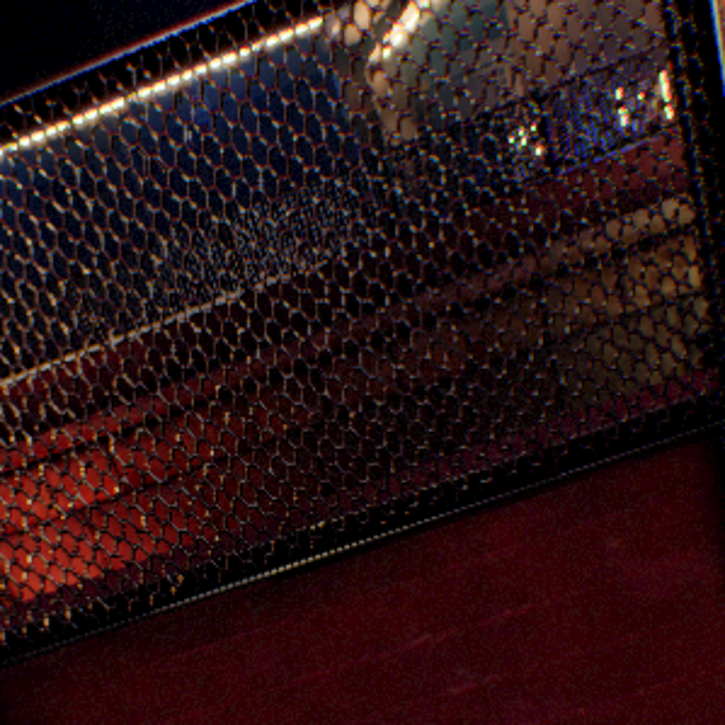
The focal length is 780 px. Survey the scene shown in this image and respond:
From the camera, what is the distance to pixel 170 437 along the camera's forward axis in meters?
12.4

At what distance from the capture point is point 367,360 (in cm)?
1281

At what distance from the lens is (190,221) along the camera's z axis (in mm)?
45736

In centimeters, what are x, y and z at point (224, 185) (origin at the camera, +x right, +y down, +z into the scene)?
(-798, -940, 4491)

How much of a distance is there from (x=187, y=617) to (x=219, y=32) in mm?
1391

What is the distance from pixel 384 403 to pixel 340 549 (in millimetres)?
358

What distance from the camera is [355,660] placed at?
82.9 inches

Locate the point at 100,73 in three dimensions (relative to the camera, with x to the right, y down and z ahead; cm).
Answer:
(-54, -57, 164)

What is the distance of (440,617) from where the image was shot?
2132mm

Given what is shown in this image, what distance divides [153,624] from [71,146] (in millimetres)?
44501

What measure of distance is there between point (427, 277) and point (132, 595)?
1146 cm

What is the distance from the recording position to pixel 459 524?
2.10m

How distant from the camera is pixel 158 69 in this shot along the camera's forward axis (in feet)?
5.50

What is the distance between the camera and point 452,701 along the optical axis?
7.14 ft

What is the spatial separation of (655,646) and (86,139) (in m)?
44.7

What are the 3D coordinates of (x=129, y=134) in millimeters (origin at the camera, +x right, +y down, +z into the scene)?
(-12775, -11882, 43172)

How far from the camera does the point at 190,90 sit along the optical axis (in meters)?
44.5
